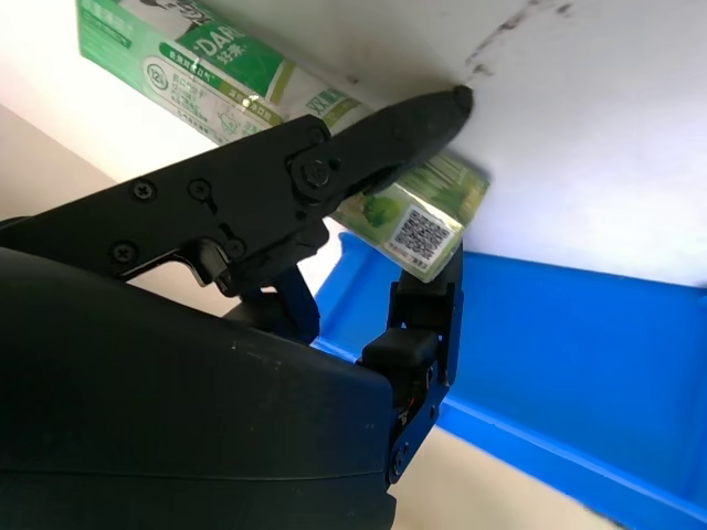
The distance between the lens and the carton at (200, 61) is 126 mm.
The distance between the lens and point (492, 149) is 146 mm.
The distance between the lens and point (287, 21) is 136 mm.
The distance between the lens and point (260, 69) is 131 mm.
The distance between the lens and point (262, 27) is 142 mm.
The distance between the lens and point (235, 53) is 130 mm.
